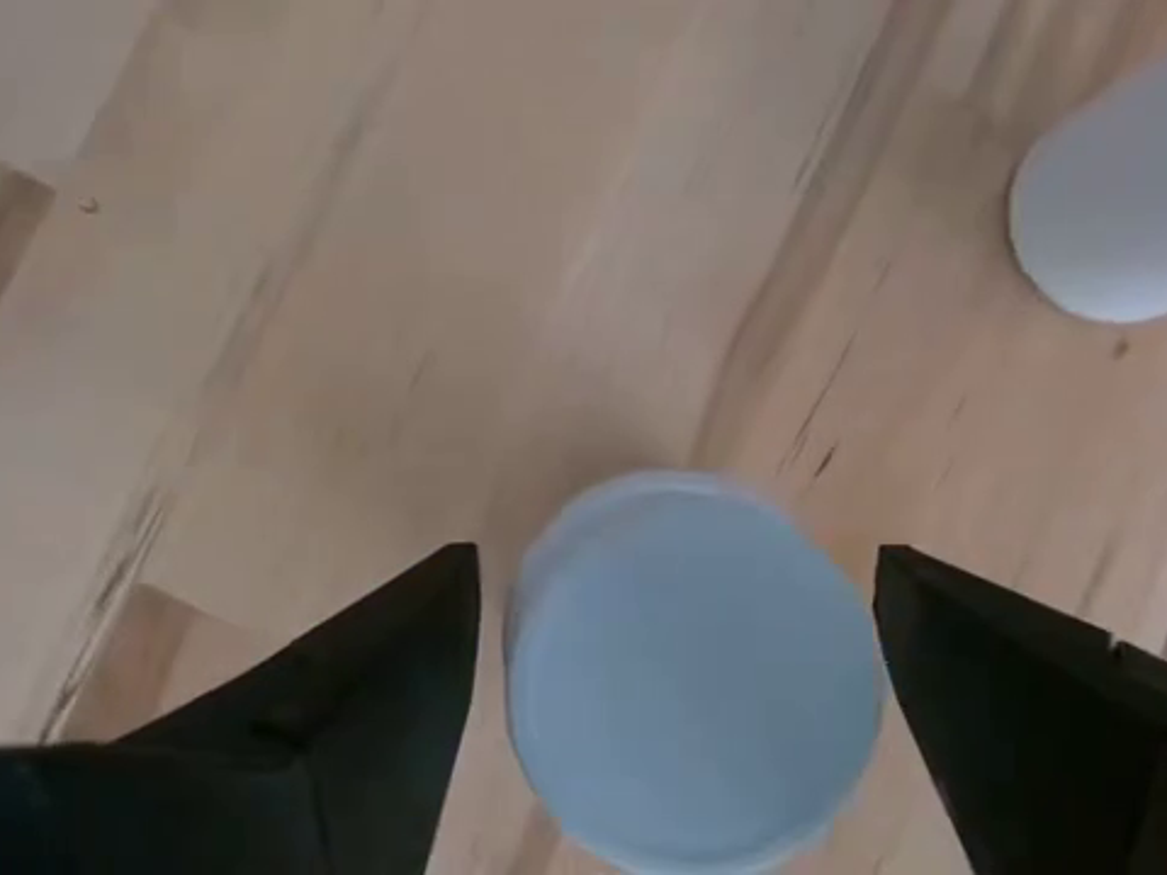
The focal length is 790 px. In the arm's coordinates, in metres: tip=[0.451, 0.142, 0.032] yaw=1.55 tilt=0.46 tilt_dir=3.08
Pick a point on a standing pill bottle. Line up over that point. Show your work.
Standing pill bottle: pixel (691, 667)
Where the gripper would land: (691, 573)
Offset right in the image ≈ -0.002 m
Offset up in the image ≈ -0.010 m
Image right, in the arm's axes = (cos(yaw), sin(yaw)) = (cos(1.55), sin(1.55)) = (0.021, 1.000)
Image up, in the arm's axes = (-sin(yaw), cos(yaw)) = (-1.000, 0.021)
Move = offset right × image right + offset up × image up = -0.002 × (0.021, 1.000) + (-0.010) × (-1.000, 0.021) = (0.010, -0.002) m
New position = tip + move = (0.451, 0.142) + (0.010, -0.002) = (0.461, 0.140) m
Length of the move = √(0.010² + (-0.002)²) = 0.010 m
Lined up already (within 0.02 m)? 0.010 < 0.02, so yes
